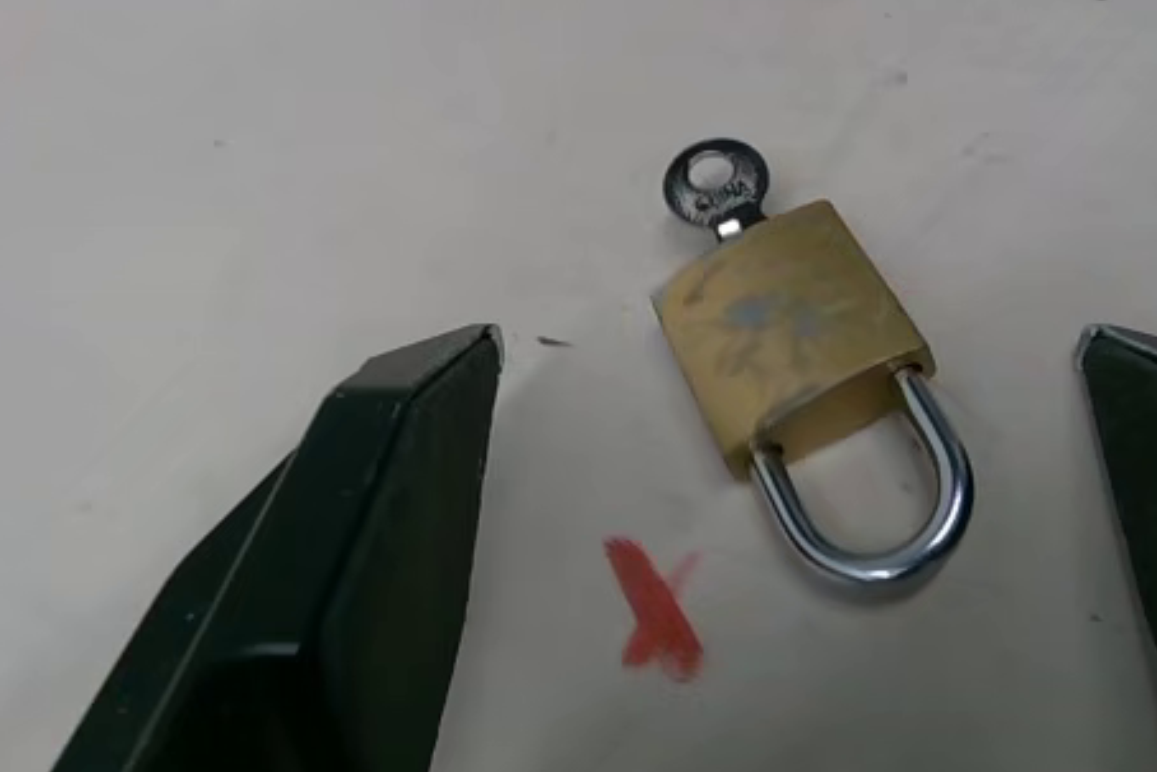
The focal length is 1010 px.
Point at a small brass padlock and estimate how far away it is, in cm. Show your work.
Position in the image: (796, 347)
Edges: (703, 411), (904, 311)
Size in the image = √((904 - 703)² + (411 - 311)²) = 225 px
Actual size ≈ 2.4 cm
Distance from the camera = focal length · actual size / size in the image = 1010 · 2.4 / 225 = 10.8 cm
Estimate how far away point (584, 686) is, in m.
0.103
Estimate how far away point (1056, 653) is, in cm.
9.6
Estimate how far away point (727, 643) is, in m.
0.103
